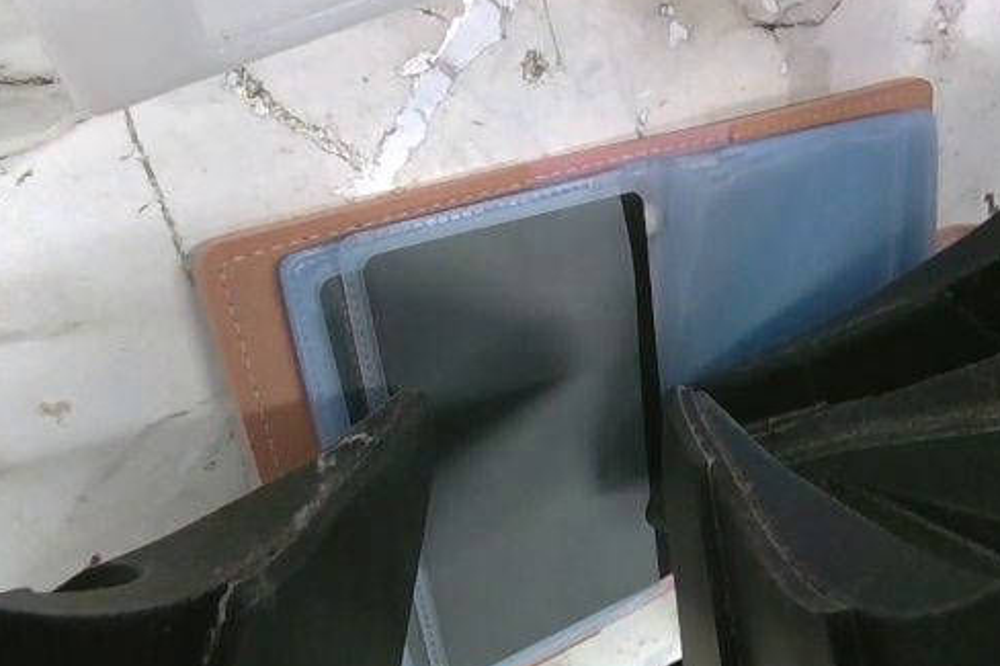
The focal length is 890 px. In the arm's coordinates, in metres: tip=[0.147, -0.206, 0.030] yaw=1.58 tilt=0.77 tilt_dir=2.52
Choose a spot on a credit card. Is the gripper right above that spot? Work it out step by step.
Credit card: pixel (525, 390)
Spot straight below the gripper: (496, 370)
Error right in the image ≈ 0.006 m
Error up in the image ≈ -0.005 m
Image right, in the arm's axes = (cos(yaw), sin(yaw)) = (cos(1.58), sin(1.58)) = (-0.009, 1.000)
Image up, in the arm's axes = (-sin(yaw), cos(yaw)) = (-1.000, -0.009)
Move = error right * image right + error up * image up = 0.006 * (-0.009, 1.000) + (-0.005) * (-1.000, -0.009) = (0.005, 0.006) m
Goal = tip + move = (0.147, -0.206) + (0.005, 0.006) = (0.152, -0.200) m
Length of the move = sqrt(0.005^2 + 0.006^2) = 0.008 m
Lined up (within 0.02 m)? 0.008 < 0.02, so yes
